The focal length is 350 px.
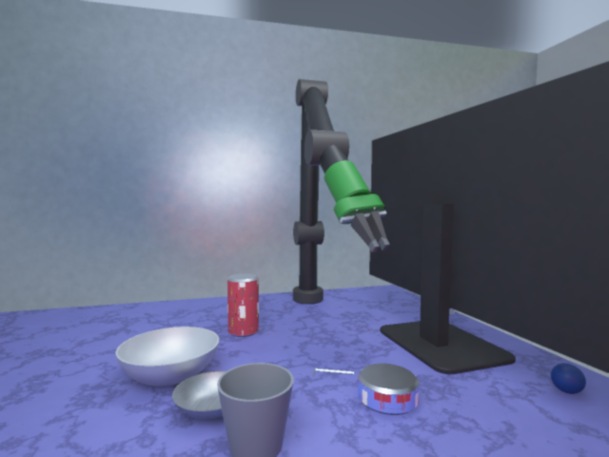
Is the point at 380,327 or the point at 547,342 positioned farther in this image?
the point at 380,327

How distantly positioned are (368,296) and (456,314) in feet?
0.831

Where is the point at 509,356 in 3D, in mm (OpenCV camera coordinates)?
(365, 228, 627)

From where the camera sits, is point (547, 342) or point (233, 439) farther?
point (547, 342)

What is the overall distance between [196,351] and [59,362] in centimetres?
23.9

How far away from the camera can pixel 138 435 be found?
42.6 cm

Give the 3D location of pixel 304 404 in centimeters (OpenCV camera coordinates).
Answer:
(-0.1, 24.6, 49.4)

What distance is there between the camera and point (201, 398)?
499 mm

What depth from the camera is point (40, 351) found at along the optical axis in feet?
2.166

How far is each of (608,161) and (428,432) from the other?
387mm

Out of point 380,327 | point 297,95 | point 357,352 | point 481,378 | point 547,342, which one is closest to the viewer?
point 547,342

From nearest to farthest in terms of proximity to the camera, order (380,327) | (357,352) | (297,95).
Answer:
(357,352) < (380,327) < (297,95)

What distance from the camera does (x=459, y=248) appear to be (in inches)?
25.35

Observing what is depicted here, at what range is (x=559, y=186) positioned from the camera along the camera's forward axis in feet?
1.528

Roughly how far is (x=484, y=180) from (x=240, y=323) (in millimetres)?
532

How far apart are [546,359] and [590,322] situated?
0.838ft

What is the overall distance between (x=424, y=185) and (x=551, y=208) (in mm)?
278

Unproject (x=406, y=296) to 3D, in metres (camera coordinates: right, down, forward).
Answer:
(0.307, 0.204, 1.059)

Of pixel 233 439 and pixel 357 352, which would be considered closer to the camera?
pixel 233 439

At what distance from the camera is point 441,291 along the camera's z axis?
0.660 m

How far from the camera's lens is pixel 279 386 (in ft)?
1.416

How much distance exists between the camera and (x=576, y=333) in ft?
1.474

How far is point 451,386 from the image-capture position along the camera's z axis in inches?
21.46
